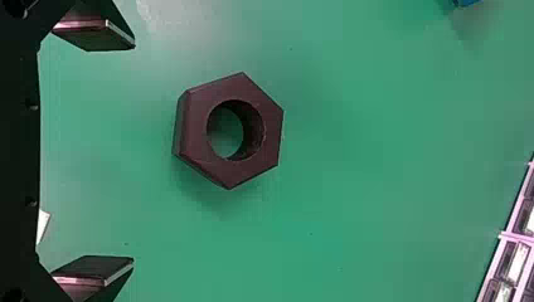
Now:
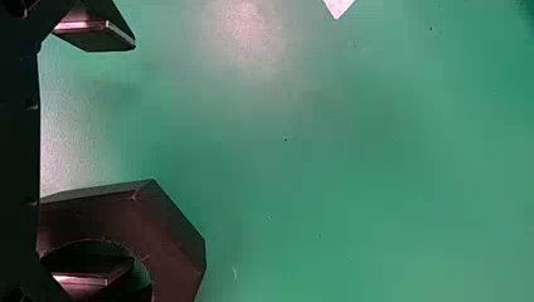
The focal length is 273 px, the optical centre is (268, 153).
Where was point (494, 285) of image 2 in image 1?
[418, 120]
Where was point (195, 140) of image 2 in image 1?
[241, 56]
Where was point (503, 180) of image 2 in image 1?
[411, 56]
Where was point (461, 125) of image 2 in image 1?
[383, 25]
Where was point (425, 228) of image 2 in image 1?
[376, 91]
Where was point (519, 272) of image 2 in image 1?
[429, 110]
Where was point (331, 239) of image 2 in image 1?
[329, 105]
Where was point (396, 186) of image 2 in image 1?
[356, 68]
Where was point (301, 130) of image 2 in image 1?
[298, 41]
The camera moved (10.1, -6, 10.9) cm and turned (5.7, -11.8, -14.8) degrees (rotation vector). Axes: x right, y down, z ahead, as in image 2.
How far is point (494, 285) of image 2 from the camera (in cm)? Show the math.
Same point in image 1: (418, 120)
Lens distortion: small
Corrected for the turn = (418, 120) rotated by (-5.7, 11.8, 14.8) degrees = (502, 198)
Shift in y = 198 − 285 = -87 px
Pixels from centre = 198 − 153 = 45 px
Depth = (focal length × move down − pixels from centre × move ahead) / shift = (273 × (-6) − 45 × 10.9) / (-87) = (-1638 − 490.5) / (-87) = -2128.5 / (-87) = 24.5 cm
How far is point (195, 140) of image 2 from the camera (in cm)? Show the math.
Same point in image 1: (241, 56)
Lens distortion: small
Corrected for the turn = (241, 56) rotated by (-5.7, 11.8, 14.8) degrees = (319, 88)
Shift in x = 319 − 195 = 124 px
Pixels from centre = 319 − 268 = 51 px
Depth = (focal length × move right − pixels from centre × move ahead) / shift = (273 × 10.1 − 51 × 10.9) / 124 = (2757.3 − 555.9) / 124 = 2201.4 / 124 = 17.8 cm
